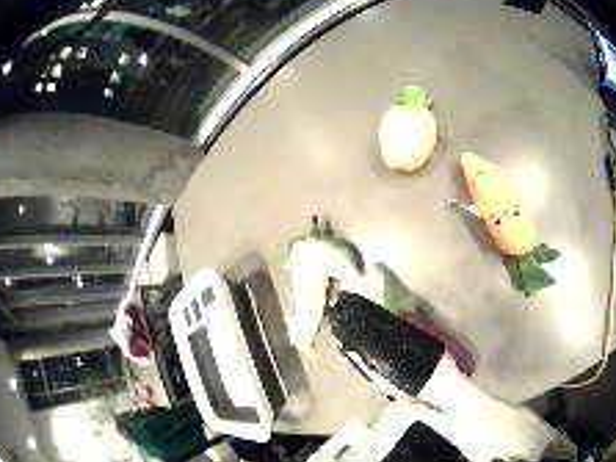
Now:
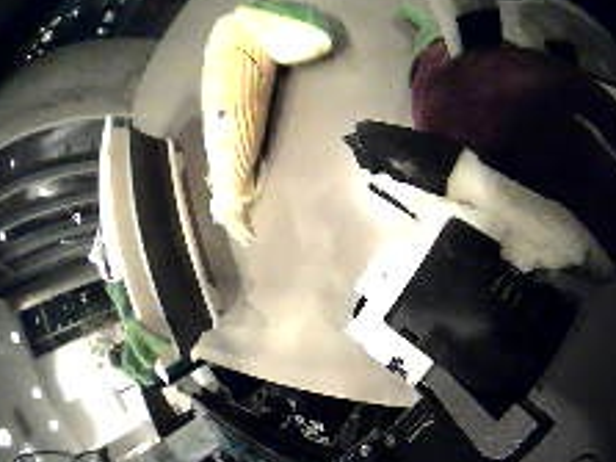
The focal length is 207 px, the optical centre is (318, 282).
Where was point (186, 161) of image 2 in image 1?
[258, 299]
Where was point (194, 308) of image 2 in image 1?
[278, 394]
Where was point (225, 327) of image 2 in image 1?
[293, 406]
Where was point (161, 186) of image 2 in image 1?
[251, 320]
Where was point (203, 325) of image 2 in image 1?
[282, 403]
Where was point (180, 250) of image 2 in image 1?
[267, 359]
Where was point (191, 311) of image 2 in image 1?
[277, 395]
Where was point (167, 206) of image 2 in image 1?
[256, 333]
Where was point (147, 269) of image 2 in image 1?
[257, 374]
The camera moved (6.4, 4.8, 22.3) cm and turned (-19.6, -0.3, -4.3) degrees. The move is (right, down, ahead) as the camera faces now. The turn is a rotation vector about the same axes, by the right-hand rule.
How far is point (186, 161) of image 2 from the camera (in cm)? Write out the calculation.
In image 1: (258, 299)
Lens distortion: too large to triangulate
Depth by eye ≈ 25.9 cm
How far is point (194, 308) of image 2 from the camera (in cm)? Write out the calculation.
In image 1: (278, 394)
Lens distortion: too large to triangulate
Depth by eye ≈ 24.4 cm
